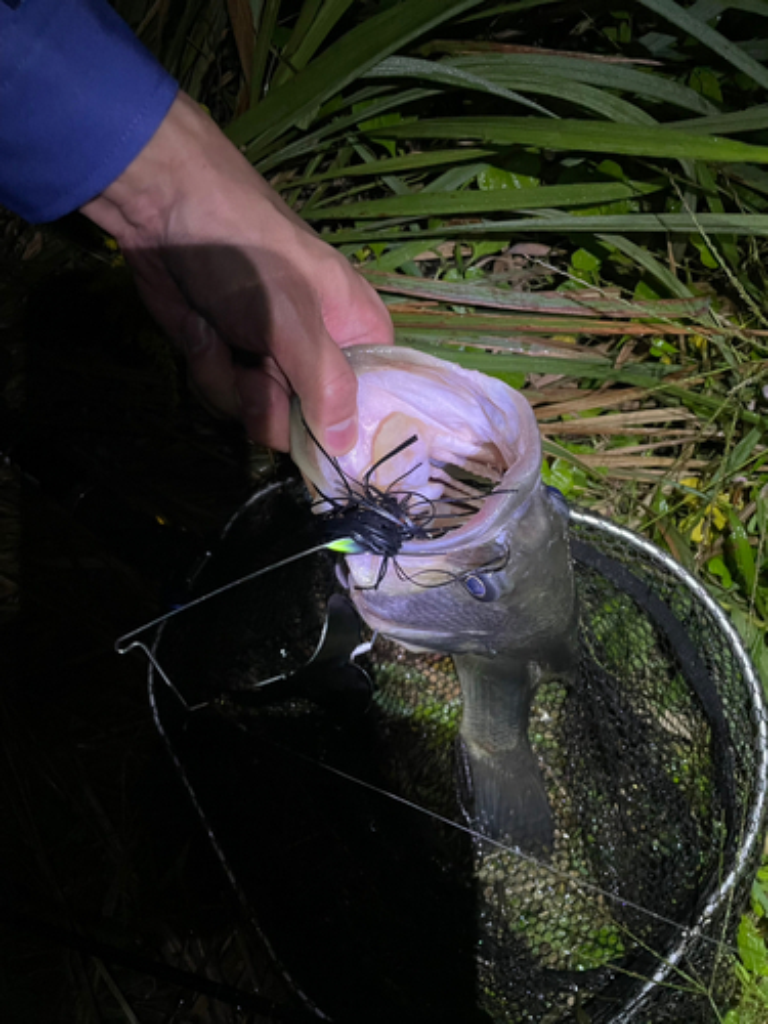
Judging by eye, the fishing lure is 42.5 centimeters from the camera.
